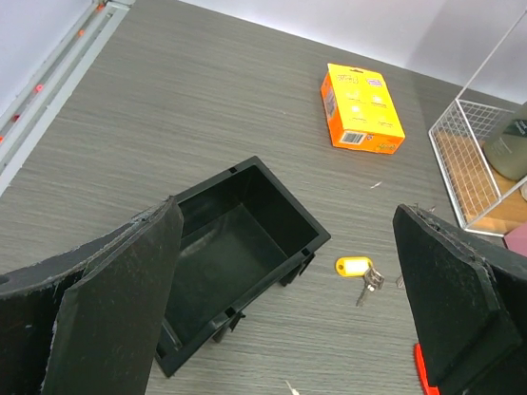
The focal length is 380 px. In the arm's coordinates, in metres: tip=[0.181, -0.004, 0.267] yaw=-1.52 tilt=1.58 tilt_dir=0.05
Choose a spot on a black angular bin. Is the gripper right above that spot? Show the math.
Black angular bin: at (251, 237)
Spot straight below the gripper: (212, 365)
Error right in the image ≈ 0.025 m
Error up in the image ≈ 0.132 m
Image right, in the arm's axes = (cos(yaw), sin(yaw)) = (cos(-1.52), sin(-1.52)) = (0.051, -0.999)
Image up, in the arm's axes = (-sin(yaw), cos(yaw)) = (0.999, 0.051)
Move = error right × image right + error up × image up = 0.025 × (0.051, -0.999) + 0.132 × (0.999, 0.051) = (0.133, -0.018) m
Target = tip + move = (0.181, -0.004) + (0.133, -0.018) = (0.314, -0.022) m
Length of the move = √(0.133² + (-0.018)²) = 0.134 m
Lined up (within 0.02 m)? 0.134 ≥ 0.02, so no
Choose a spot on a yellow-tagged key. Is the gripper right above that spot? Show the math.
Yellow-tagged key: at (348, 267)
Spot straight below the gripper: (212, 365)
Error right in the image ≈ 0.141 m
Error up in the image ≈ 0.111 m
Image right, in the arm's axes = (cos(yaw), sin(yaw)) = (cos(-1.52), sin(-1.52)) = (0.051, -0.999)
Image up, in the arm's axes = (-sin(yaw), cos(yaw)) = (0.999, 0.051)
Move = error right × image right + error up × image up = 0.141 × (0.051, -0.999) + 0.111 × (0.999, 0.051) = (0.118, -0.135) m
Target = tip + move = (0.181, -0.004) + (0.118, -0.135) = (0.299, -0.139) m
Length of the move = √(0.118² + (-0.135)²) = 0.179 m
Lined up (within 0.02 m)? 0.179 ≥ 0.02, so no
